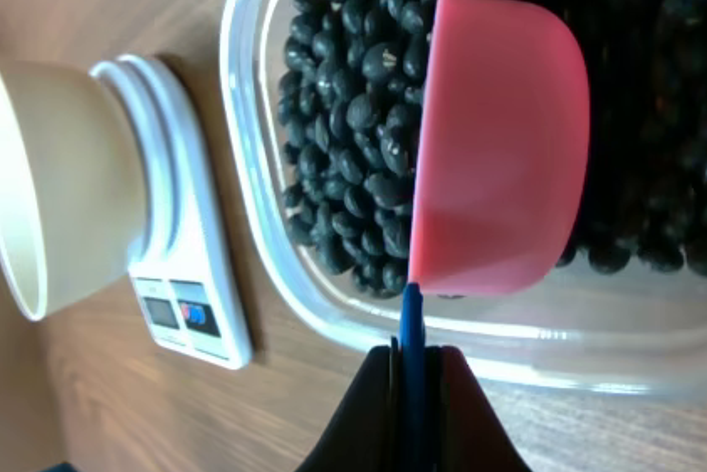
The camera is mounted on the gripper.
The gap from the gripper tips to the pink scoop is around two inches.
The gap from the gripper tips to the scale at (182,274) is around thirteen inches.
